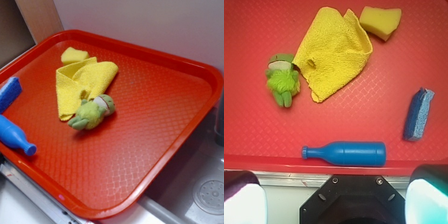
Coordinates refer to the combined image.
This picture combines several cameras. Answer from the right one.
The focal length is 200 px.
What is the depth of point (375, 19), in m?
0.29
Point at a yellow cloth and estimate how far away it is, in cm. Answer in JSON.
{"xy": [334, 55], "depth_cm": 29.4}
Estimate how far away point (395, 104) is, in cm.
29.4
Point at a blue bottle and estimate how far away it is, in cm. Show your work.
Position in the image: (347, 154)
Edges: (301, 154), (386, 154)
Size in the image = 386 - 301 = 85 px
True size: about 11.3 cm
Distance from the camera = focal length * true size / size in the image = 200 * 11.3 / 85 = 26.6 cm
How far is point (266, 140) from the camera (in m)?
0.30
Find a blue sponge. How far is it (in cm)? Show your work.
Position in the image: (419, 113)
Edges: (410, 140), (425, 89)
Size in the image = sqrt((425 - 410)^2 + (140 - 89)^2) = 53 px
True size: about 7.3 cm
Distance from the camera = focal length * true size / size in the image = 200 * 7.3 / 53 = 27.5 cm
